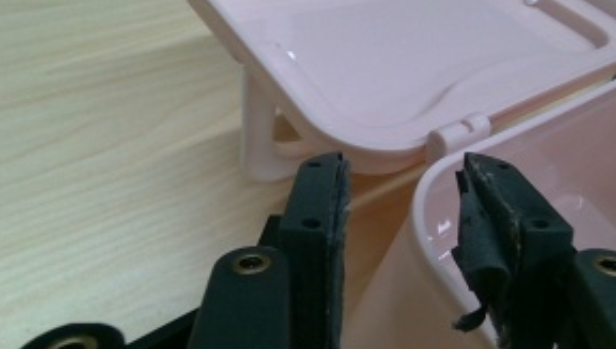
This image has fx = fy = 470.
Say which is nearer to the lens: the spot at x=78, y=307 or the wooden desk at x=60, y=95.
The spot at x=78, y=307 is nearer the lens.
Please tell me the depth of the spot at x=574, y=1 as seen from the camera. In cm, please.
25.1 cm or so.
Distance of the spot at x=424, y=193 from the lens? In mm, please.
The camera is 109 mm from the spot at x=424, y=193.
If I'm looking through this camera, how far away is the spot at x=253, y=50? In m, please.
Approximately 0.167 m.
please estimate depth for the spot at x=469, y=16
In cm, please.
Somewhere near 25.1 cm.
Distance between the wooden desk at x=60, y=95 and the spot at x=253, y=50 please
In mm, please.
Roughly 173 mm in a straight line.
